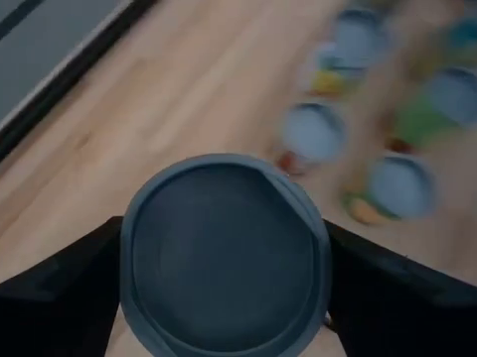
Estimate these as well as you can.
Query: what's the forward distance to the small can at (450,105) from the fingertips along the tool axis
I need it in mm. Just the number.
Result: 213
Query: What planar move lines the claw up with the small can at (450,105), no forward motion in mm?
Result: right: 230 / up: 21
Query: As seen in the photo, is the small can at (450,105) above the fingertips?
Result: yes
